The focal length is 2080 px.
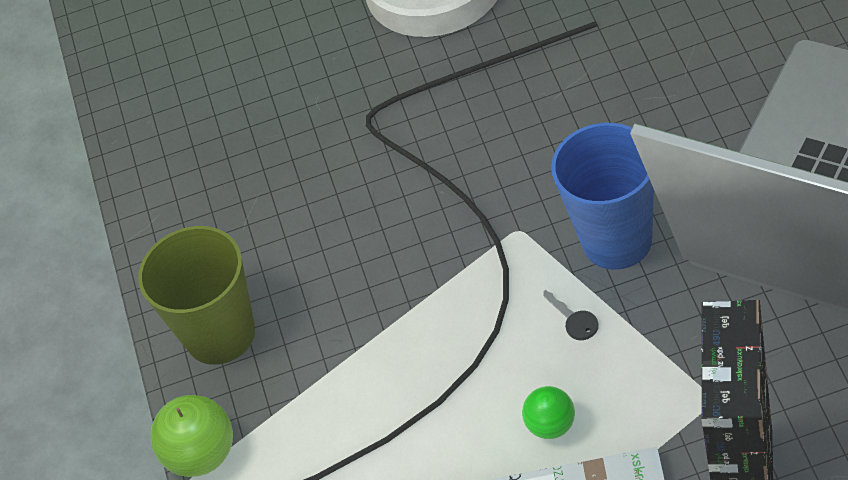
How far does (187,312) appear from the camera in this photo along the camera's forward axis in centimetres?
158.9

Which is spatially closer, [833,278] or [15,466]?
[833,278]

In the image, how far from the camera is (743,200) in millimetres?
1472

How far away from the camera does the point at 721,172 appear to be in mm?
1442

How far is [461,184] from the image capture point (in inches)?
68.26

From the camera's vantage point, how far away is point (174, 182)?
70.60 inches

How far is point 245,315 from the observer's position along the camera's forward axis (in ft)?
5.388

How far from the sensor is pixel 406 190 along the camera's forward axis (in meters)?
1.741

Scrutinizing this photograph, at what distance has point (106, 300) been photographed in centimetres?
281.7

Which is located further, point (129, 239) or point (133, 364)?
point (133, 364)

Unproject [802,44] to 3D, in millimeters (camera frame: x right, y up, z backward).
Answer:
(317, 164, -1741)

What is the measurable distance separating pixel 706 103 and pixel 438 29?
251mm

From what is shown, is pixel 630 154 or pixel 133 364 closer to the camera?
pixel 630 154

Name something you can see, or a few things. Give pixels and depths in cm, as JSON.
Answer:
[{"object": "key", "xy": [575, 319], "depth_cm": 162.7}]

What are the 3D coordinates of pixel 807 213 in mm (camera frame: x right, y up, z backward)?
(267, 18, -1443)

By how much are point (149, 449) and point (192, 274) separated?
1031 millimetres

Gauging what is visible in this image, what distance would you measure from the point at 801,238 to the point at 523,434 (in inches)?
10.26

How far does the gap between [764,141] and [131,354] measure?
4.196 feet
